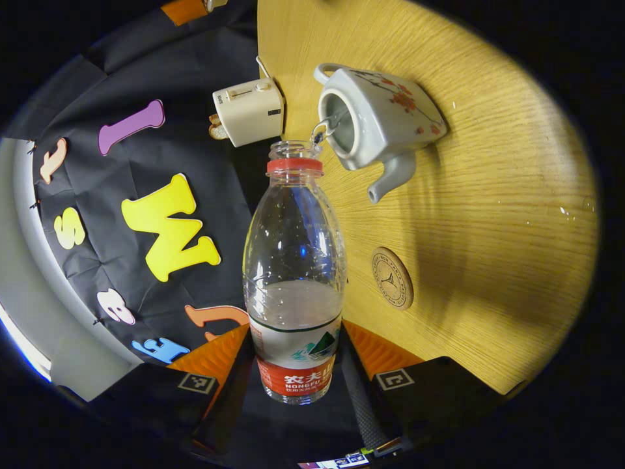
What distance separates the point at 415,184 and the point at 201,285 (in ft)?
2.138

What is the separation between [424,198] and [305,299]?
0.505 ft

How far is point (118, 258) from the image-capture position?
514mm

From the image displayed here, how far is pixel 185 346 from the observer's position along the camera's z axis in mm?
626

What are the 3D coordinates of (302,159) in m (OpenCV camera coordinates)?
(-0.005, -0.043, 0.099)

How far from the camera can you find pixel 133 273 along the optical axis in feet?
1.764

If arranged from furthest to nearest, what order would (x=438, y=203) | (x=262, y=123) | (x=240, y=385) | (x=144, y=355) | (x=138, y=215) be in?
1. (x=144, y=355)
2. (x=138, y=215)
3. (x=262, y=123)
4. (x=438, y=203)
5. (x=240, y=385)

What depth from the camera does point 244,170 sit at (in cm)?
54.8

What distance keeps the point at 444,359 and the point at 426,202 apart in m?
0.153

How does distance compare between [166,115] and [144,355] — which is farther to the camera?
[144,355]

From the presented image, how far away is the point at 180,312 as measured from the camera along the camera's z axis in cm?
59.3

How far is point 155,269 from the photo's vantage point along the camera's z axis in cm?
53.9

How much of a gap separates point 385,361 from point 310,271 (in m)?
0.065

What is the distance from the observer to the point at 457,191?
0.435 feet

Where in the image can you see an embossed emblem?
(392, 278)

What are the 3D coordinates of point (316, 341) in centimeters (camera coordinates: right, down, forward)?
(0.3, 6.3, 9.5)

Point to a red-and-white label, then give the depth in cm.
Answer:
[295, 352], 9.3 cm

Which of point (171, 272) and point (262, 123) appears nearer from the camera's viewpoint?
point (262, 123)

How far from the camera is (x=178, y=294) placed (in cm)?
57.8
